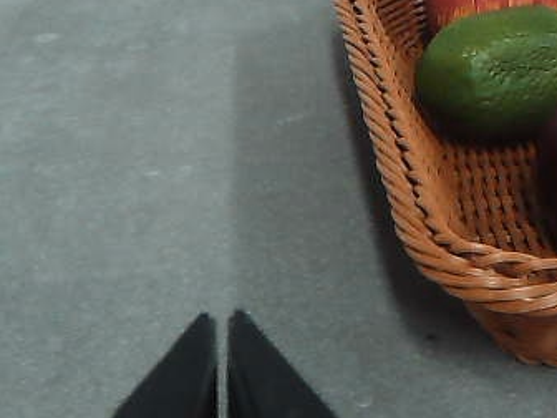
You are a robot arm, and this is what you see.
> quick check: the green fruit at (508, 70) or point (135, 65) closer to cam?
The nearer one is the green fruit at (508, 70).
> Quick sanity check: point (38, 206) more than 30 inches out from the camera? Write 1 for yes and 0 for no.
0
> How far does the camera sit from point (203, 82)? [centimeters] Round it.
Close to 44 centimeters.
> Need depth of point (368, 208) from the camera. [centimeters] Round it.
That's 33 centimeters.
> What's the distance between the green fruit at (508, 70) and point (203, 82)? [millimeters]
approx 190 millimeters
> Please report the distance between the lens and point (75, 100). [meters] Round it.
I'd say 0.44 meters.
